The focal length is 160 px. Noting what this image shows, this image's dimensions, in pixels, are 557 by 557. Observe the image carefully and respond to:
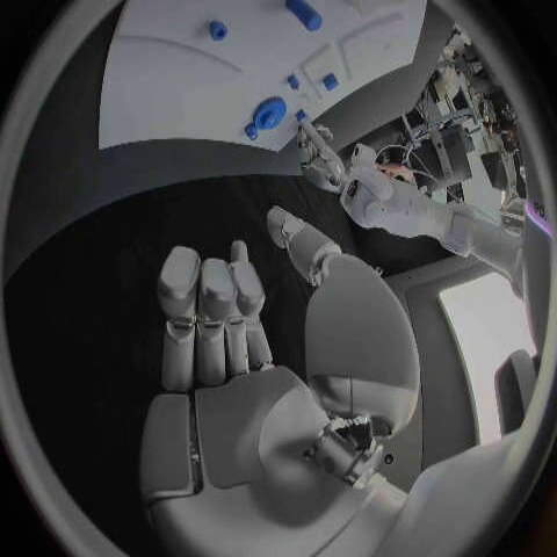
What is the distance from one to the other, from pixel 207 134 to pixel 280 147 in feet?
0.796

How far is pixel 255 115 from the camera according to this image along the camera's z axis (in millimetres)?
204

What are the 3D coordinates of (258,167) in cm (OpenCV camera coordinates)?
(-4.9, -27.2, 43.4)

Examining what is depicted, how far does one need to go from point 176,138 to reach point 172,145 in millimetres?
14

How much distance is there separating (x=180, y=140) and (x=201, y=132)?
3.4 centimetres

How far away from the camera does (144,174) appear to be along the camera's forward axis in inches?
7.05

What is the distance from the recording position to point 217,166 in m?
0.303

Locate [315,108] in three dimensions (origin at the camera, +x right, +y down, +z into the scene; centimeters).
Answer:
(8.8, -29.4, 25.6)

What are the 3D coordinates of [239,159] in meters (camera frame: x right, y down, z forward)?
(-0.084, -0.232, 0.335)

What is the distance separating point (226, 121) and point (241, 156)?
0.448ft

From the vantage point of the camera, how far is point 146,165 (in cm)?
16.8

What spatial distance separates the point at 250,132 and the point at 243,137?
1.28 inches

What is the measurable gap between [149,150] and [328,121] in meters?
0.430

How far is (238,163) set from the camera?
34.7 cm

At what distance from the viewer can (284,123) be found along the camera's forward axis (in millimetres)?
273

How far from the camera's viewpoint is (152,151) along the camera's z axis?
155mm

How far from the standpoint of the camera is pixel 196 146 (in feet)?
0.692

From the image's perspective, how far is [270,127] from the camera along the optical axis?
0.762 feet
